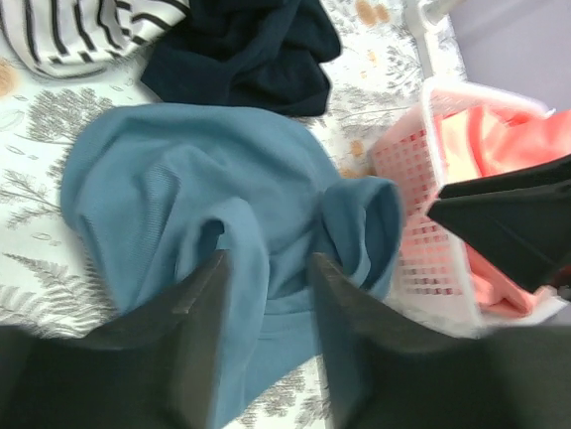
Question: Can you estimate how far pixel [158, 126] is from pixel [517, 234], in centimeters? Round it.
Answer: 25 centimeters.

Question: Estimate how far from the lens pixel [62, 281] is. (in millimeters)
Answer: 248 millimeters.

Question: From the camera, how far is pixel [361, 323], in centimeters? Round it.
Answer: 8 centimeters.

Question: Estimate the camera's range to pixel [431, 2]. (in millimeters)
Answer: 570 millimeters.

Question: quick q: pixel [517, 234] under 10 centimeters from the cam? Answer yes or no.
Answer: No.

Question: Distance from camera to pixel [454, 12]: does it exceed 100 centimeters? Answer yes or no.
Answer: No.

